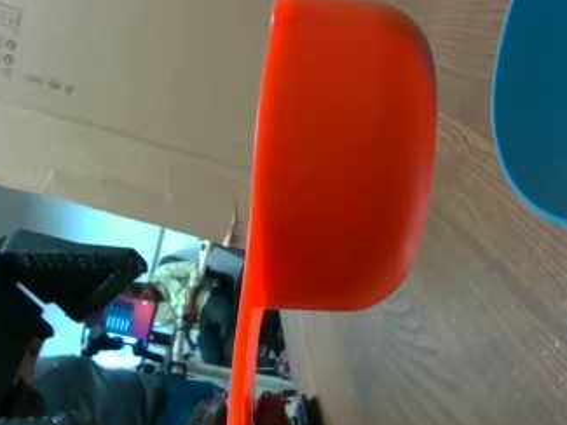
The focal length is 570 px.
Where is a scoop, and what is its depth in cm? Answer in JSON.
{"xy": [342, 159], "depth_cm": 9.1}
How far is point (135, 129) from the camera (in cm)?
100.5
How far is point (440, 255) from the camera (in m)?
0.471
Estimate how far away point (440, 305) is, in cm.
45.1
